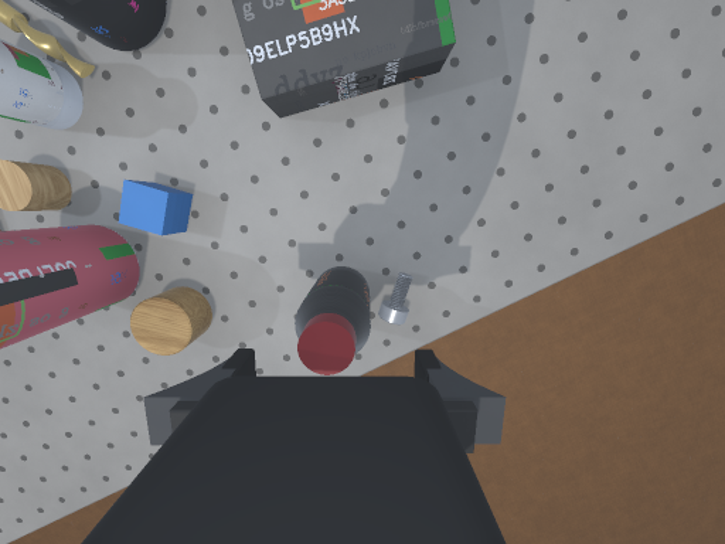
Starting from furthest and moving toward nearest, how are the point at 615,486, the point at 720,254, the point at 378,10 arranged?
the point at 615,486 → the point at 720,254 → the point at 378,10

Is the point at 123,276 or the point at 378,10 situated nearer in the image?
the point at 378,10

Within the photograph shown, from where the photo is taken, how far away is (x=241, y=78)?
0.222 m

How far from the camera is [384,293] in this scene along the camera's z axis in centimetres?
25.6

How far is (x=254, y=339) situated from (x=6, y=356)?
22.5 cm

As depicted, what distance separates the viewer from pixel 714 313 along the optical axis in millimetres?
1143

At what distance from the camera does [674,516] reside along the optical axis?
1347 mm

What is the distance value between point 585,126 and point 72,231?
1.229ft

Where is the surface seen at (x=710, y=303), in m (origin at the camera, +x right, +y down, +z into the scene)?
(1.289, 0.118, 1.135)

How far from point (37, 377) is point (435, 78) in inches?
16.66

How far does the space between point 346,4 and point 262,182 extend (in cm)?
12.4

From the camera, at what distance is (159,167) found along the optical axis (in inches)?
9.31

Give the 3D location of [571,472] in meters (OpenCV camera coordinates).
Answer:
(0.890, 0.854, 1.305)

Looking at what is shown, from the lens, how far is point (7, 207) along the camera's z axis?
0.707 ft

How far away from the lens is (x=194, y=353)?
27.0 centimetres

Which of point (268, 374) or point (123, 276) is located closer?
point (123, 276)

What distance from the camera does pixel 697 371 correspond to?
1.195 m
